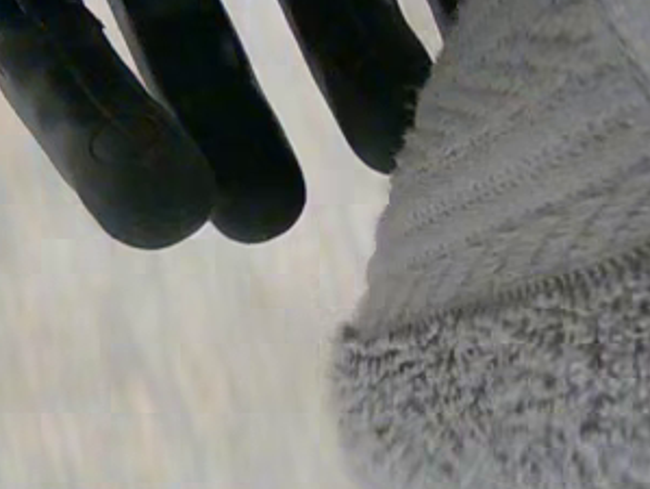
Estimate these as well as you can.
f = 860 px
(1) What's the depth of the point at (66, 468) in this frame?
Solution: 57.6 centimetres
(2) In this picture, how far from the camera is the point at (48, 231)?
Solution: 57.8 centimetres
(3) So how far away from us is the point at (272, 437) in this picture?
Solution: 59.7 centimetres
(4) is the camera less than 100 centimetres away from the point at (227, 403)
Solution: Yes
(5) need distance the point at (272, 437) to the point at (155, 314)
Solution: 11.8 centimetres
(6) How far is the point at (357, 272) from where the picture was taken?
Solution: 61.1 centimetres
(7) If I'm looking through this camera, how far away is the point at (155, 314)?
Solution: 58.7 centimetres
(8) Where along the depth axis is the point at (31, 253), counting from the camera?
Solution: 57.6 centimetres
